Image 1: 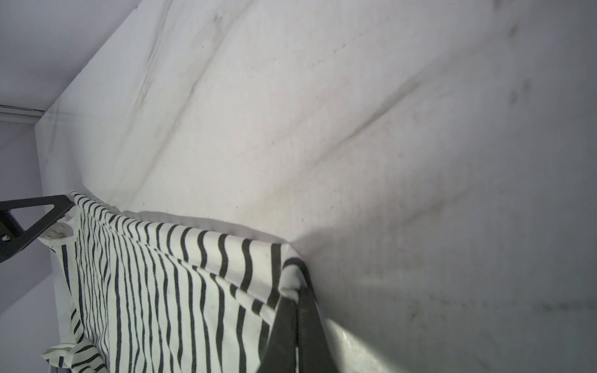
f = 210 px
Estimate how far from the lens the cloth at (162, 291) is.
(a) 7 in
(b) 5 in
a
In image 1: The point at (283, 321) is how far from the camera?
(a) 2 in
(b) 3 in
b
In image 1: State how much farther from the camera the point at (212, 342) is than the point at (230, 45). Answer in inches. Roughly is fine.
1 in
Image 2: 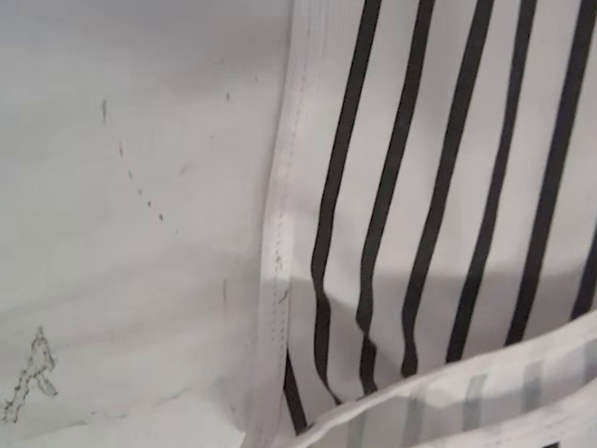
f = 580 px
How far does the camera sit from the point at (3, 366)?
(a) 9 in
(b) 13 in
a
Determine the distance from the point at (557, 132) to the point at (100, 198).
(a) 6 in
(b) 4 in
a
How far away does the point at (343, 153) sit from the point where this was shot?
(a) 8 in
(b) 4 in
a
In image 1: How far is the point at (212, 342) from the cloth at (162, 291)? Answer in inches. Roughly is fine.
3 in
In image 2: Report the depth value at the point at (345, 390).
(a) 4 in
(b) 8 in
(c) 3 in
b
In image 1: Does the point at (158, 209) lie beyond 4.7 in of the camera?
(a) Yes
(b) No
a
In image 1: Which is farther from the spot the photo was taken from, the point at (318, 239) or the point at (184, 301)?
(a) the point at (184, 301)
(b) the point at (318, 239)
a
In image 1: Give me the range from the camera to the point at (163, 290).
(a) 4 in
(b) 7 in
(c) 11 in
b
